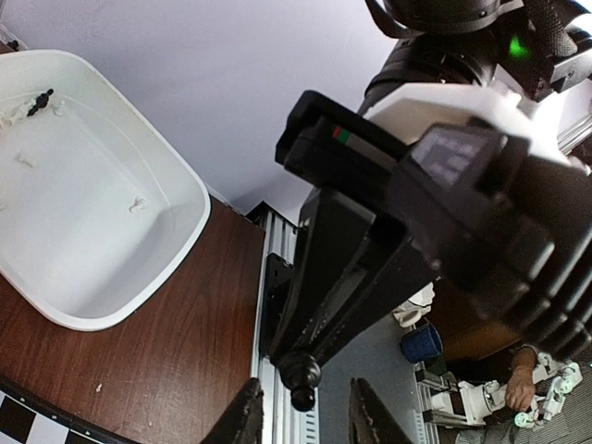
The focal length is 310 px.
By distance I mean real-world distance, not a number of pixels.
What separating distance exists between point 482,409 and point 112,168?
1.102 m

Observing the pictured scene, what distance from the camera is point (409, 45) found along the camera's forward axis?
0.127 metres

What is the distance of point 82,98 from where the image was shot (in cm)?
35.4

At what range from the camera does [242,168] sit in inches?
22.47

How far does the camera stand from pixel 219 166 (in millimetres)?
565

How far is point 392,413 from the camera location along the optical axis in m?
0.547

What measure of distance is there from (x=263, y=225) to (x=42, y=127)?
17.01 inches

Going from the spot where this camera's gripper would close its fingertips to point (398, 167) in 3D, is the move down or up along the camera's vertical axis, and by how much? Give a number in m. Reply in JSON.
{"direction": "up", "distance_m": 0.067}

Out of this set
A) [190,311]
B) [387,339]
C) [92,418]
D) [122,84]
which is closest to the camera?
[92,418]

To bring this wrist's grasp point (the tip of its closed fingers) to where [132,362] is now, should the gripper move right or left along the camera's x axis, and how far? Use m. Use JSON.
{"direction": "left", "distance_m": 0.183}

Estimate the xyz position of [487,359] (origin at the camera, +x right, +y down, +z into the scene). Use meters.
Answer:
(1.809, 1.267, 2.543)

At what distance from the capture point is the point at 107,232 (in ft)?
1.088

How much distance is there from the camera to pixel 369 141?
4.05 inches

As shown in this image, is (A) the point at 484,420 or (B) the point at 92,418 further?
(A) the point at 484,420

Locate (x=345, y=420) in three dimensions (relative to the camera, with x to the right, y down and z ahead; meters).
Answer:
(0.068, 0.311, 0.445)

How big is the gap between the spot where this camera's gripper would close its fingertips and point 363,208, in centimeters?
6.4

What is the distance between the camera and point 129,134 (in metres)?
0.380

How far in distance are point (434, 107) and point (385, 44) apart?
454 mm

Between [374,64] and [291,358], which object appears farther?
[374,64]

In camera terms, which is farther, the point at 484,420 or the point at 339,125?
the point at 484,420

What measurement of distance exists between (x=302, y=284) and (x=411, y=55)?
0.115 metres

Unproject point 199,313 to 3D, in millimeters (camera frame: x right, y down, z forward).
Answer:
(-136, 106, 379)

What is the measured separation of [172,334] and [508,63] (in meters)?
0.400

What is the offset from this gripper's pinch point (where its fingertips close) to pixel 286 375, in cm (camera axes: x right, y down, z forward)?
(-0.8, 0.1, 1.5)

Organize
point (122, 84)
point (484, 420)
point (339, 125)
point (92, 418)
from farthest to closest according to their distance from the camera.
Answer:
1. point (484, 420)
2. point (122, 84)
3. point (92, 418)
4. point (339, 125)

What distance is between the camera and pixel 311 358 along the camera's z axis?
0.371ft

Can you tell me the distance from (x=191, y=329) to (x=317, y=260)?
0.308m
